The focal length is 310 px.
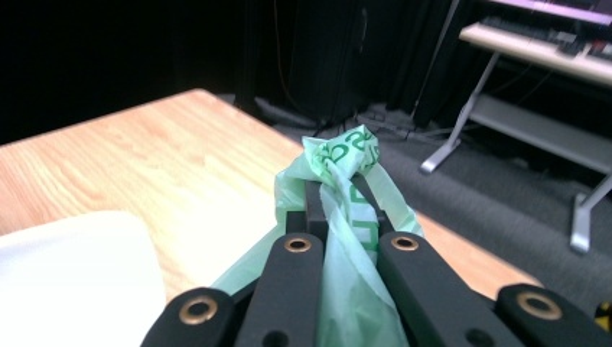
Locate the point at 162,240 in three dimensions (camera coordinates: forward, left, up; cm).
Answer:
(42.5, 19.4, -9.2)

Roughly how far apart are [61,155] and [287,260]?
618 millimetres

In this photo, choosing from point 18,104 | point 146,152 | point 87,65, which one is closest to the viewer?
point 146,152

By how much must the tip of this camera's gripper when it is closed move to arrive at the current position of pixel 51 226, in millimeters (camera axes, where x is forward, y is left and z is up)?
(125, 203, -34)

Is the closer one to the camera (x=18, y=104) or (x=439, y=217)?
(x=18, y=104)

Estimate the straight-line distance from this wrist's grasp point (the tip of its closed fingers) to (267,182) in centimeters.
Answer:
44.0

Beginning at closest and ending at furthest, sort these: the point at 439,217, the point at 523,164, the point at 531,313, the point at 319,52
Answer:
the point at 531,313 < the point at 439,217 < the point at 319,52 < the point at 523,164

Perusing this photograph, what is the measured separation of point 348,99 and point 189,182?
1528 millimetres

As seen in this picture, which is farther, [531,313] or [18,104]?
[18,104]

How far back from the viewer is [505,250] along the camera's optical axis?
139.2cm

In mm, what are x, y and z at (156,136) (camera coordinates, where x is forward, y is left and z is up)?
(604, 287, 71)

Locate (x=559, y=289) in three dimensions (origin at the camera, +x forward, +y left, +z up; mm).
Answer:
(1272, -1037, -476)

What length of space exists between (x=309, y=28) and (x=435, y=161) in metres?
1.016

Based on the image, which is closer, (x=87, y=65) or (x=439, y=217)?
(x=87, y=65)

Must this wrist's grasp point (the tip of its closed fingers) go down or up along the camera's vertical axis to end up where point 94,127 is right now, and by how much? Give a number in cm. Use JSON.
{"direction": "up", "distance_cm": 9.3}

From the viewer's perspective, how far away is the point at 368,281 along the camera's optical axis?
6.7cm

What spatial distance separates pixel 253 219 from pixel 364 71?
1608mm

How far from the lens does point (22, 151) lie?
0.521 m

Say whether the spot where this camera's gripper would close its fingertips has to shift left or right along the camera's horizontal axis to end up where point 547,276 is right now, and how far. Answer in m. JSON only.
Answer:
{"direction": "right", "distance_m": 1.016}

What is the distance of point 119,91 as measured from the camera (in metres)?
1.261

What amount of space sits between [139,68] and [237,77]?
52.5 centimetres

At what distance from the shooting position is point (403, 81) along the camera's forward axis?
7.125 feet

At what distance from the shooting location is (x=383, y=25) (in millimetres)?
1753

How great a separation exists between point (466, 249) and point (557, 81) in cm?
165.9

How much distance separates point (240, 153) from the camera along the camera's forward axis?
598mm

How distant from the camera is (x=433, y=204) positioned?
1.572 metres

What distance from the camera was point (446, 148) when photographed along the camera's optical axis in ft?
6.345
